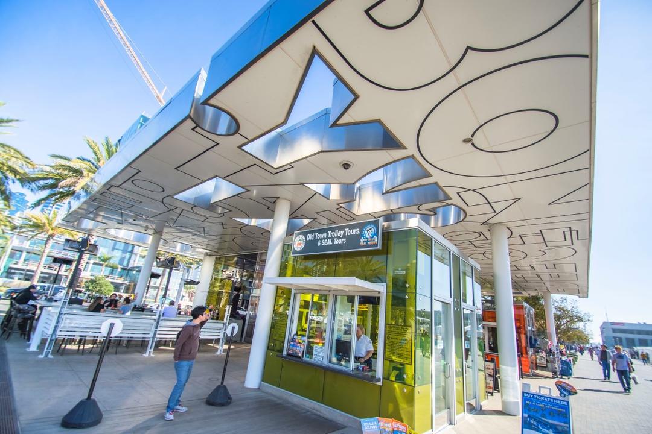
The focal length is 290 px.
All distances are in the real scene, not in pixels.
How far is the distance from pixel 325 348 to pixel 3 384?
616 centimetres

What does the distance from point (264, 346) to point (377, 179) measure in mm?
6435

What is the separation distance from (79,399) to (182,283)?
465 inches

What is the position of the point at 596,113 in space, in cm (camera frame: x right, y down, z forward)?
(428, -164, 462)

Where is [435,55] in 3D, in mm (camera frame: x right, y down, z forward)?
(1491, -2205, 3979)

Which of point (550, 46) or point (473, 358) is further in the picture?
point (473, 358)

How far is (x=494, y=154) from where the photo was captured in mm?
6148

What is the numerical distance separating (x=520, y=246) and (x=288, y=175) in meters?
10.6

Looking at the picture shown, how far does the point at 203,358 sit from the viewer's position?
10812mm

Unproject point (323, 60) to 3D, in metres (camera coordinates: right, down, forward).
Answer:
(-0.03, -2.31, 4.32)

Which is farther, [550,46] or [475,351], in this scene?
[475,351]

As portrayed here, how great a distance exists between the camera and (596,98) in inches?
170

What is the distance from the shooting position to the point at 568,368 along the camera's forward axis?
16.4m

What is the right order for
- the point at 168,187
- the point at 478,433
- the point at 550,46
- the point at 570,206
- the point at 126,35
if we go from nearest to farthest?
the point at 550,46, the point at 478,433, the point at 570,206, the point at 168,187, the point at 126,35

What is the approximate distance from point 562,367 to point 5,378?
75.3 feet

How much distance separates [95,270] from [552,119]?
241 ft

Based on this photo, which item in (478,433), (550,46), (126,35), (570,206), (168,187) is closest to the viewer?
(550,46)

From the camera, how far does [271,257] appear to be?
912 centimetres

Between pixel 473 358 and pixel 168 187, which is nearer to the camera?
pixel 473 358

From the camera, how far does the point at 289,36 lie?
3928 millimetres

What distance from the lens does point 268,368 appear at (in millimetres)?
7895

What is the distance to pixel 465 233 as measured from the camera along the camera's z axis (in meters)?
12.1

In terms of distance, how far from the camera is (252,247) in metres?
20.5
